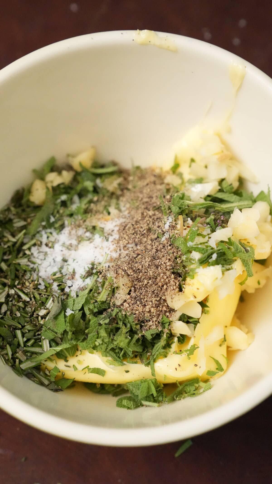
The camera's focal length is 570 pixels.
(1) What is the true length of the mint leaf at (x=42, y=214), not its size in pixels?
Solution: 0.8 inches
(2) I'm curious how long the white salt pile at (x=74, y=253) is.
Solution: 1.5 inches
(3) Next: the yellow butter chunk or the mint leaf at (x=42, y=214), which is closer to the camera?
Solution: The yellow butter chunk
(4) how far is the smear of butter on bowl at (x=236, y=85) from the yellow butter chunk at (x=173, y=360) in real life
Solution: 4.4 inches
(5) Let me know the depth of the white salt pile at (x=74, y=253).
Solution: 9.3 inches
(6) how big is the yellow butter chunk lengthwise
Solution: 2.9 inches
